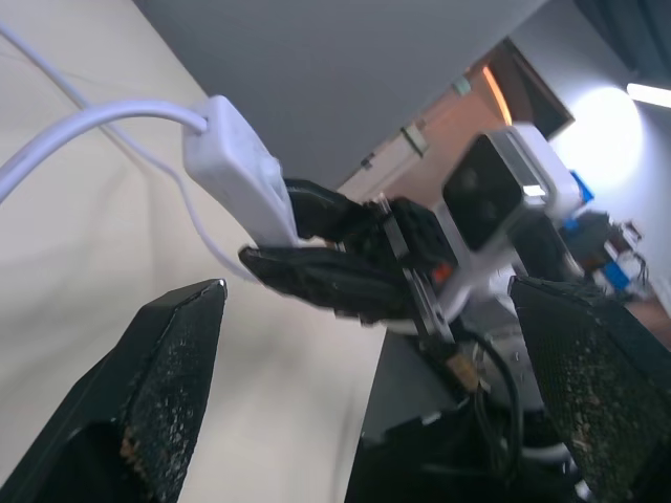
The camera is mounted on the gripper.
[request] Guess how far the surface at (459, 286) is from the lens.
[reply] 19.7 centimetres.
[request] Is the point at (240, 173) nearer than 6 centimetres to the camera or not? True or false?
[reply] false
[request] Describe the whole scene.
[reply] The view is tilted, with the dark jaws of the camera's own gripper at the lower left and right edges. Across a pale tabletop, another robot arm with black fingers grips a white block-shaped piece attached to a white cable. The background is a blurry room with grey surfaces, a bright light and some blue items.
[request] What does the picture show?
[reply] A robot gripper with black fingers holds a white plastic piece with a white cable above a pale surface.
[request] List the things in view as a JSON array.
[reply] ["white block-shaped piece", "white cable", "robot arm with black gripper fingers", "dark gripper jaws at the edges", "pale tabletop", "grey surface", "bright light", "blurry blue items"]
